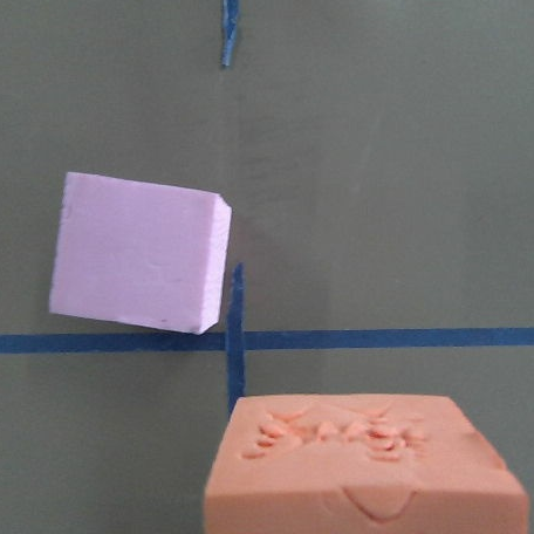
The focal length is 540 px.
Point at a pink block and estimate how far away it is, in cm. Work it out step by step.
Position in the image: (141, 246)
Edge pixels: (131, 323), (151, 184)
Apparent size = sqrt((151 - 131)^2 + (323 - 184)^2) = 140 px
Physical size ≈ 5.8 cm
Distance = focal length * physical size / apparent size = 540 * 5.8 / 140 = 22.4 cm
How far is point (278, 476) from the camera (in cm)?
12.6
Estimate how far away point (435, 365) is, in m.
0.289
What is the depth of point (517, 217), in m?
0.294
